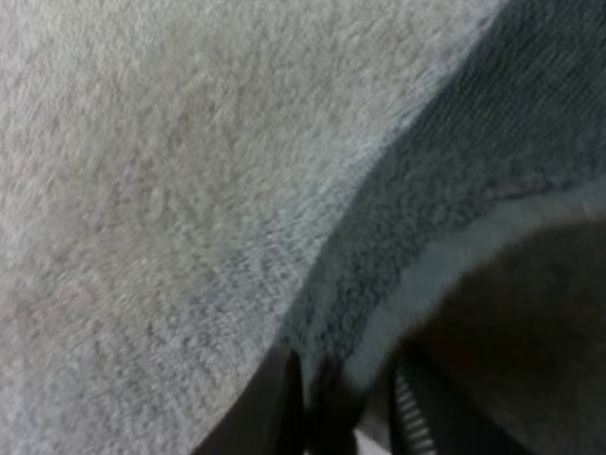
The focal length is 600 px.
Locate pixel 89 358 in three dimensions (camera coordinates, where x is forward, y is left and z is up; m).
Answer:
(0.206, 0.073, -0.045)

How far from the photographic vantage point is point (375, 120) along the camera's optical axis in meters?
0.181

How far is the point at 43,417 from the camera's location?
0.694 feet

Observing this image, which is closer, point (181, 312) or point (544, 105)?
point (544, 105)

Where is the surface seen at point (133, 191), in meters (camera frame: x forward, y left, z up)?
(0.199, 0.056, 0.012)

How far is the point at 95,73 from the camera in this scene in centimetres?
19.9

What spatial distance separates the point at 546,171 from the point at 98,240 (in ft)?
0.463

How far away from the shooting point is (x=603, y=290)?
14.0 cm

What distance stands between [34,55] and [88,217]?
56mm

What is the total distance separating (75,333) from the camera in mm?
207

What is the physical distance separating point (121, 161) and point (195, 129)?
28 mm

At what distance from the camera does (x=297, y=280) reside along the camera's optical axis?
0.189 m

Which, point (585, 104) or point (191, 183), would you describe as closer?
point (585, 104)

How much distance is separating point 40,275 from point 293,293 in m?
0.088

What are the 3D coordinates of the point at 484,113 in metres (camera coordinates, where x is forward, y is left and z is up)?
(0.141, -0.043, 0.027)

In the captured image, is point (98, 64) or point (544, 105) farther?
point (98, 64)

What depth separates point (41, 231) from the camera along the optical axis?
0.679ft

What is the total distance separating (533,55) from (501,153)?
0.023 metres

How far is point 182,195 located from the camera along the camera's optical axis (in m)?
0.196

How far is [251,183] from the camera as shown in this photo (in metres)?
0.190

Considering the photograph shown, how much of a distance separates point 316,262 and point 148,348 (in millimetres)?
65
